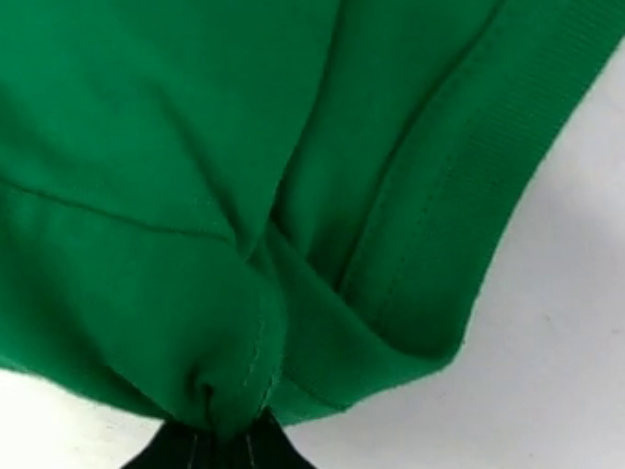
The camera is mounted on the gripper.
I need the actual distance from the surface at [394, 140] to the surface at [72, 260], not the on-screen one.
About 6.0 cm.

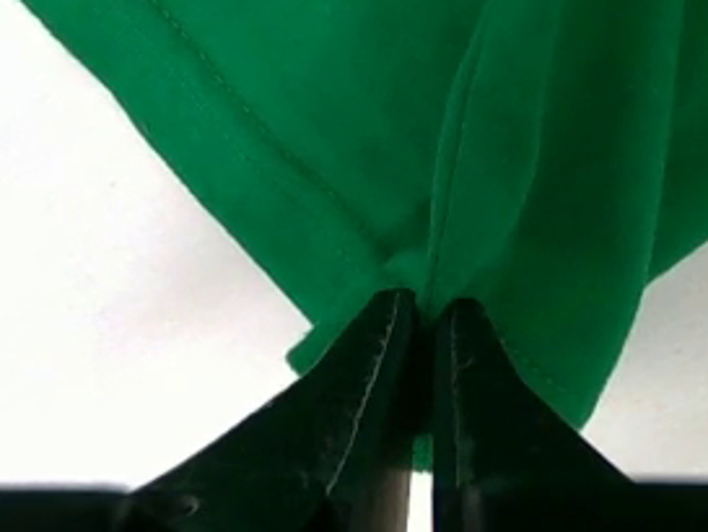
I need the actual distance from the surface at [6, 144] to the surface at [299, 149], not the on-screen one.
About 6.2 cm.

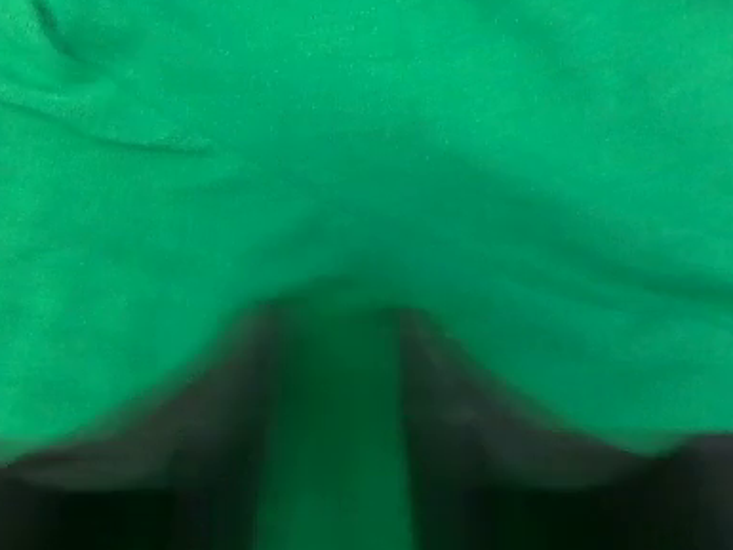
I need the actual distance from the surface at [288, 535] to the surface at [436, 73], not the on-screen one.
About 10.3 cm.

